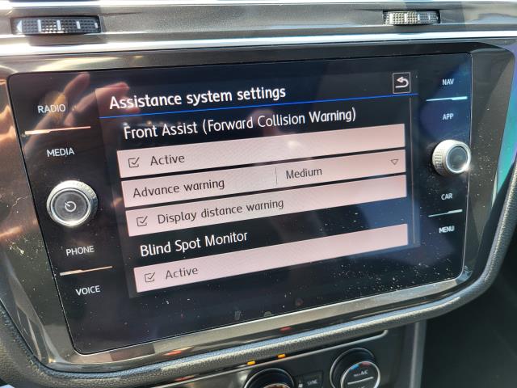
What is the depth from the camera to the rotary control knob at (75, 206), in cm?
18.2
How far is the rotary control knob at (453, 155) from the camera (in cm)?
23.0
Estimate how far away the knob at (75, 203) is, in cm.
18.2
